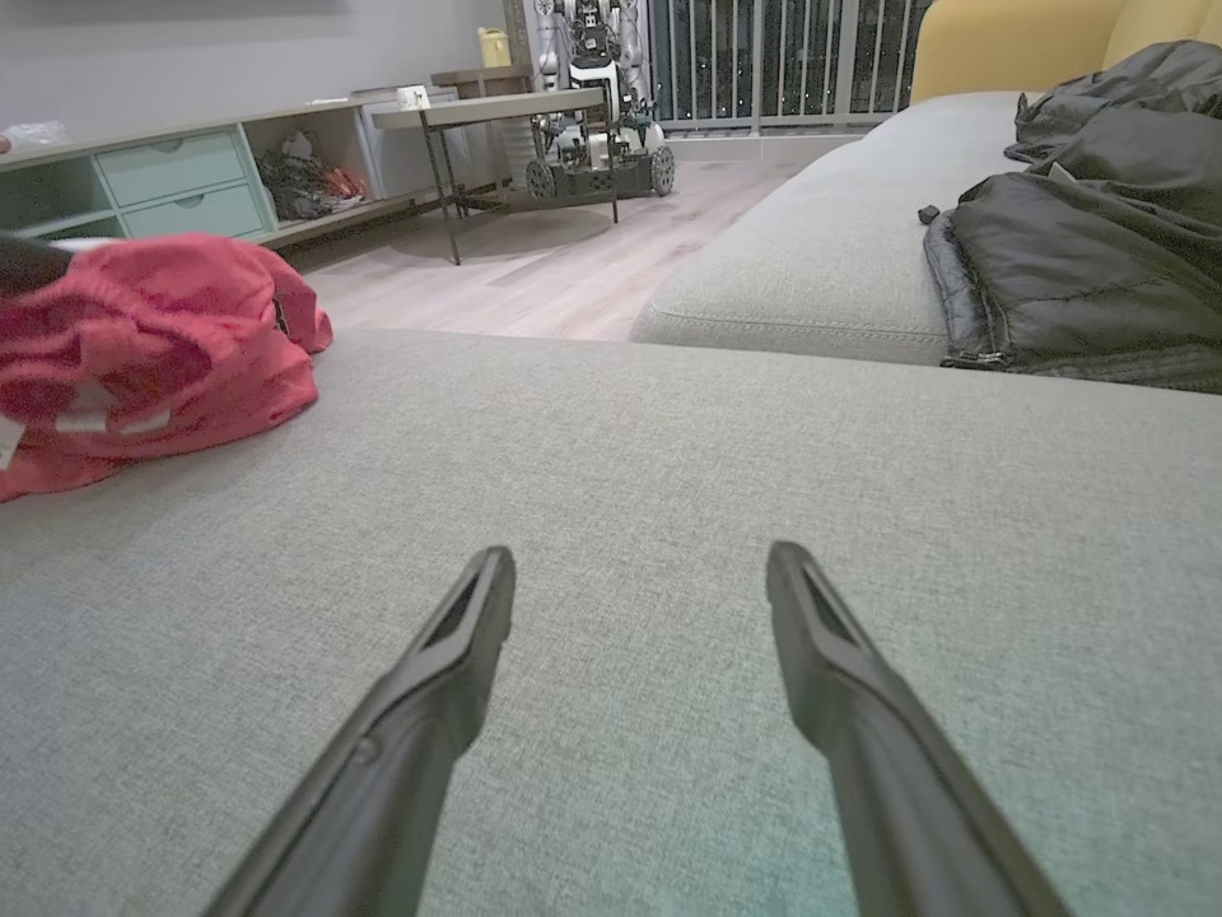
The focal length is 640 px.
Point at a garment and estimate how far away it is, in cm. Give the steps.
Position in the image: (139, 358)
Edge pixels: (86, 252), (147, 456)
Size in pixels = sqrt((147 - 86)**2 + (456 - 252)**2) = 213 px
Real size ~ 10.1 cm
Distance = focal length * real size / size in pixels = 640 * 10.1 / 213 = 30.3 cm
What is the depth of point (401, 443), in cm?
30.5
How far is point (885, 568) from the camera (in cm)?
19.8
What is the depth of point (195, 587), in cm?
23.0
